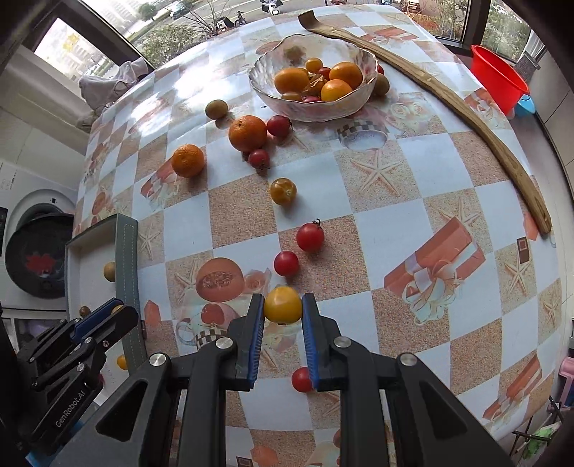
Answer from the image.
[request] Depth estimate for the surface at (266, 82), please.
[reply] 19.2 centimetres.
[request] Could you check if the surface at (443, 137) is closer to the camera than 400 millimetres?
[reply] Yes.
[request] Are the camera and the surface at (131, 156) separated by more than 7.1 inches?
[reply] Yes.
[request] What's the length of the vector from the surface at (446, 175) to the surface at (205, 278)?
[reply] 25.1 centimetres.
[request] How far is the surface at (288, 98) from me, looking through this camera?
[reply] 18.5 centimetres.
